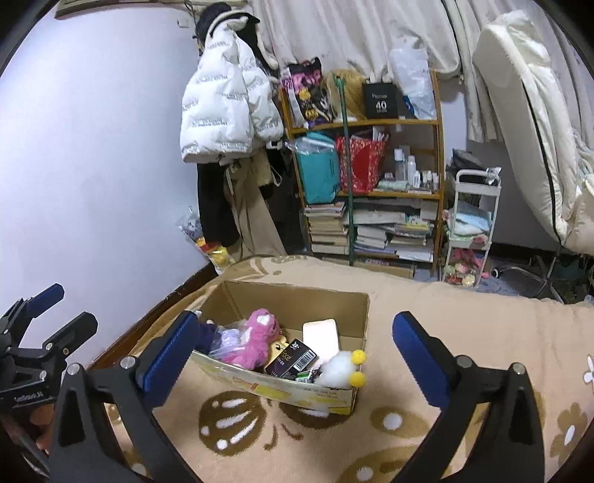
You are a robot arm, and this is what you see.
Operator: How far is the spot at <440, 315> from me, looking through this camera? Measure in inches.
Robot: 14.3 inches
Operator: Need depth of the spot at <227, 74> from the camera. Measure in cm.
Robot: 70.3 centimetres
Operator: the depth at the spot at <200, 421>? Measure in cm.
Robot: 26.0 centimetres
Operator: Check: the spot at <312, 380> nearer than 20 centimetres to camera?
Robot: no
